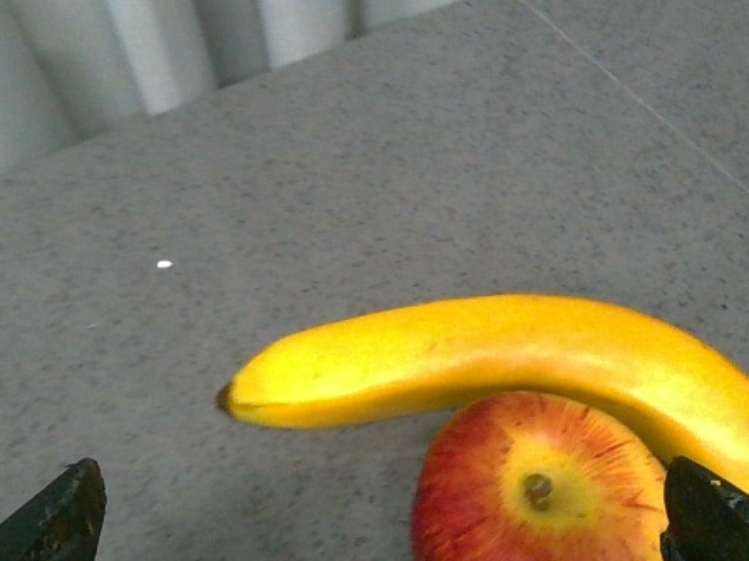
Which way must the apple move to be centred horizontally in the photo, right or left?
Left.
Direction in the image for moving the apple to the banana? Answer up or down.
Up.
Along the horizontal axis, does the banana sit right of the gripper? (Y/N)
Y.
